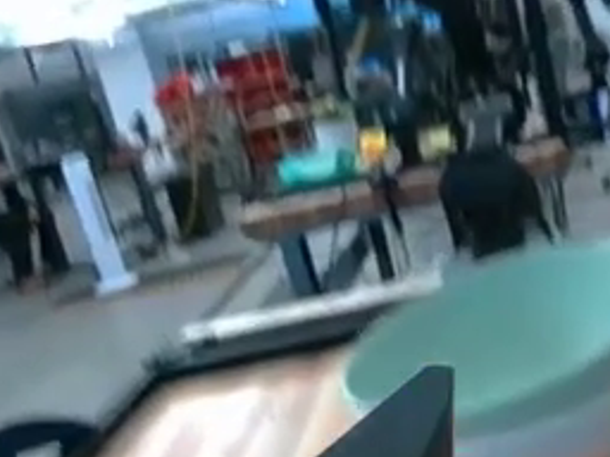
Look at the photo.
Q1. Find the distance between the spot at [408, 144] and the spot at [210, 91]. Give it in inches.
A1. Just about 125.8 in.

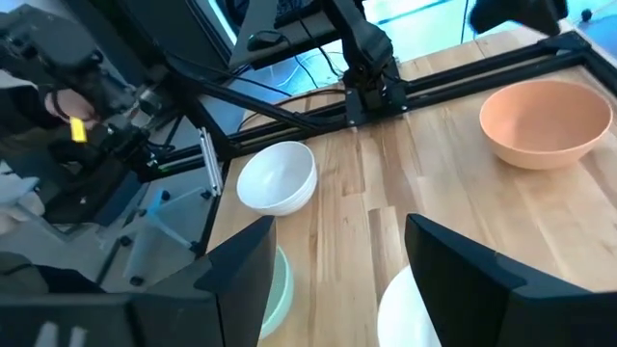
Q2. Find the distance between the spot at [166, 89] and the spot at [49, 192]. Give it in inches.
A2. Just about 57.0 in.

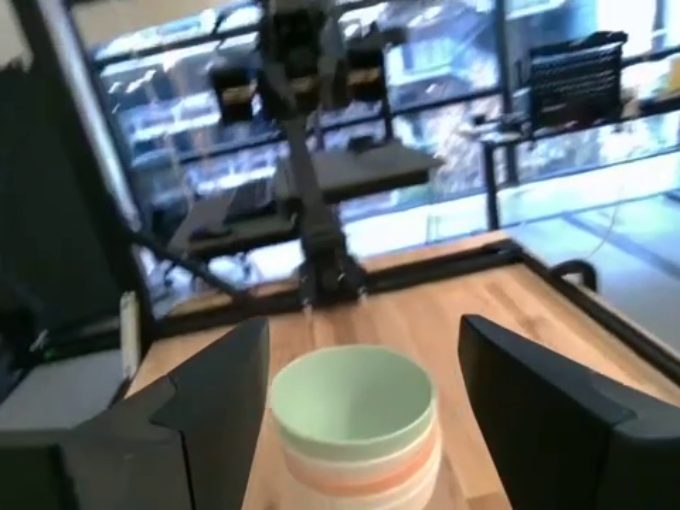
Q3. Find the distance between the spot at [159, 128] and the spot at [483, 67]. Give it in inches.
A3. Just about 104.5 in.

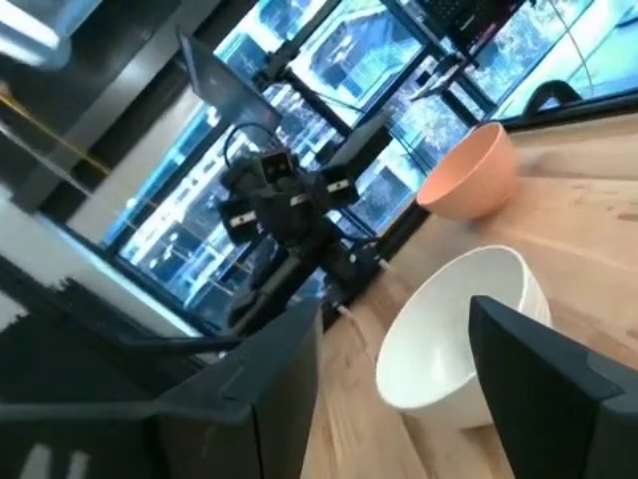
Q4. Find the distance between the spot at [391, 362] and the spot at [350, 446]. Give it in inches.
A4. Just about 6.0 in.

